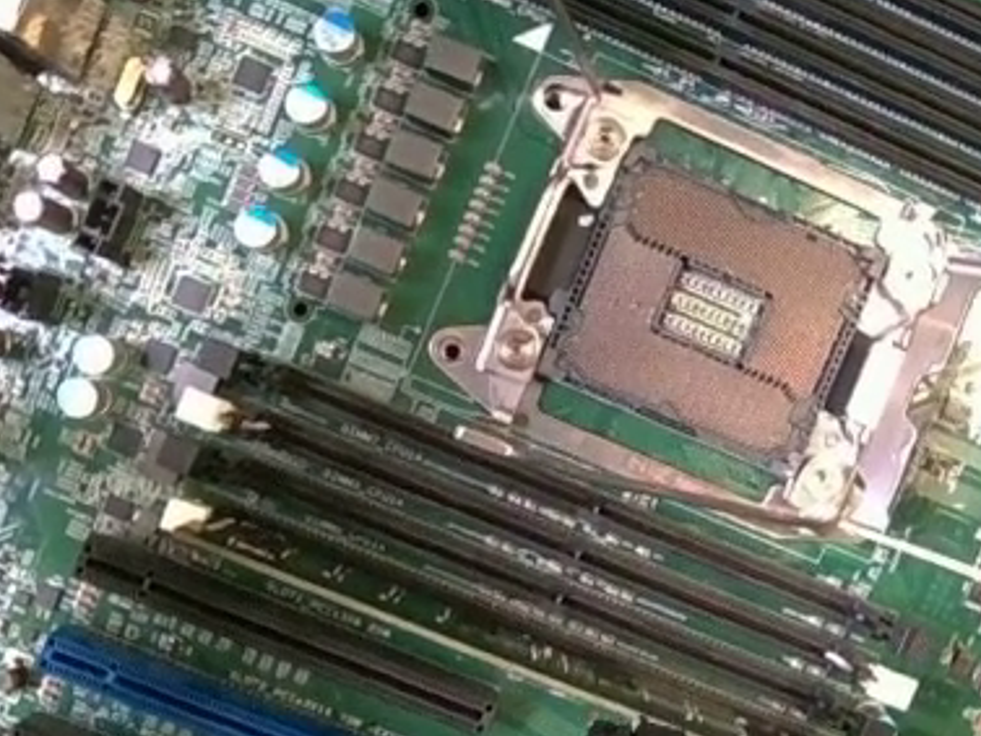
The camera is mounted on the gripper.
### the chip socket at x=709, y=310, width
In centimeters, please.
About 5.9 centimeters across.

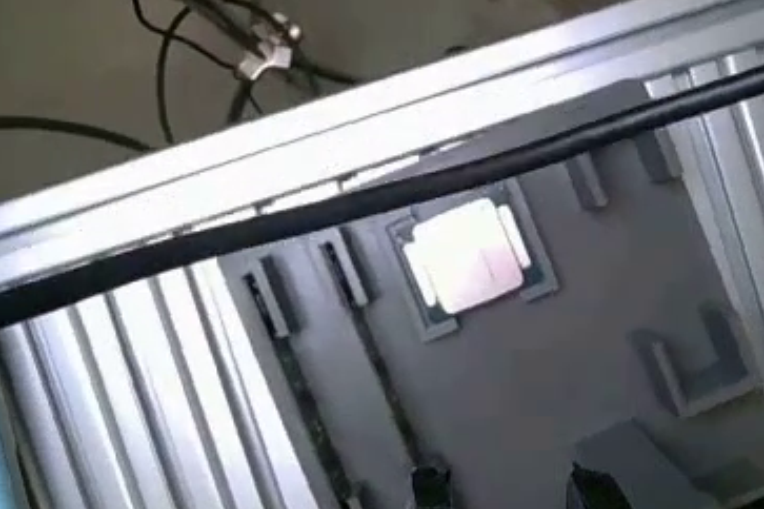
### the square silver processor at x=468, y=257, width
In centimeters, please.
About 4.9 centimeters across.

